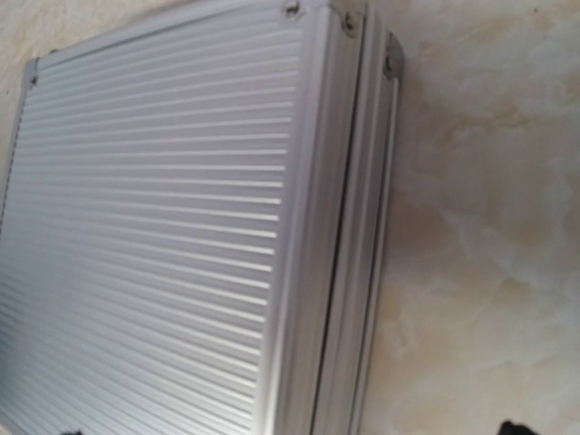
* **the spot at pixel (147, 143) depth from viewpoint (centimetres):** 16.8
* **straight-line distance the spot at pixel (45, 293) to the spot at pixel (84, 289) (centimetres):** 3.3
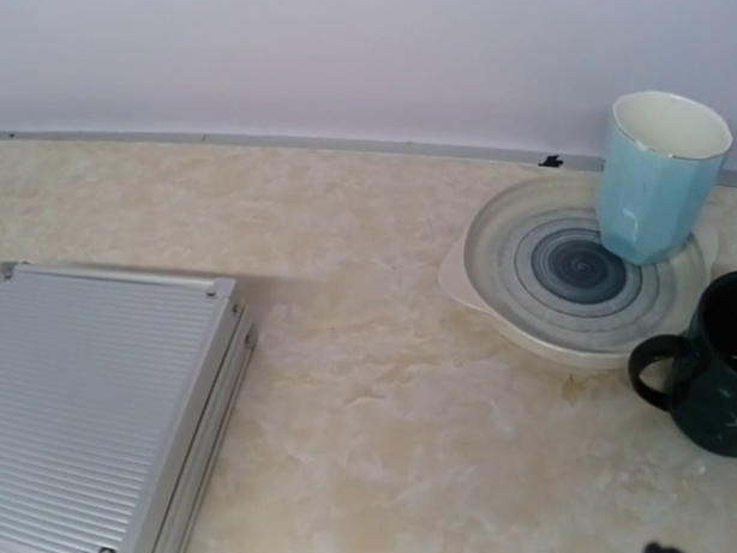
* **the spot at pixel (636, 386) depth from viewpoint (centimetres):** 35.2
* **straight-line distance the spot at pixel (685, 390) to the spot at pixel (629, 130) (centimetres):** 18.3
